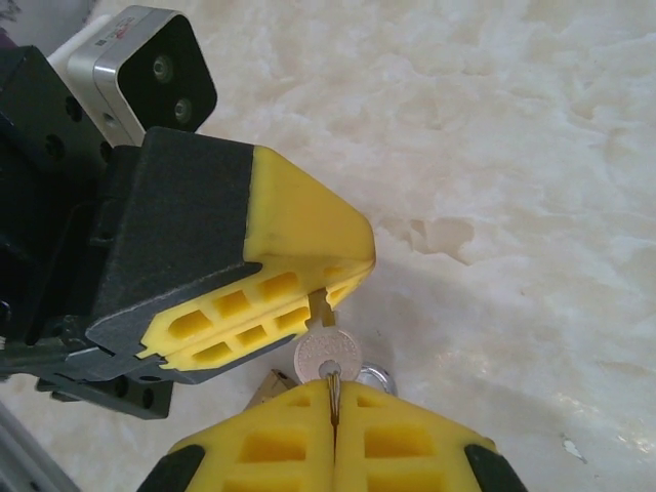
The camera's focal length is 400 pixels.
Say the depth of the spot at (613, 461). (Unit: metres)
0.188 metres
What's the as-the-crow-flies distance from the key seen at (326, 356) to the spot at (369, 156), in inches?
8.2 inches
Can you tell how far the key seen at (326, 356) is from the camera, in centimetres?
10.0 centimetres
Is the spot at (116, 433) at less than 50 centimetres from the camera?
yes
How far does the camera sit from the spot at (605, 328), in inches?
8.0 inches
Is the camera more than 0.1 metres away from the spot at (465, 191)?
yes
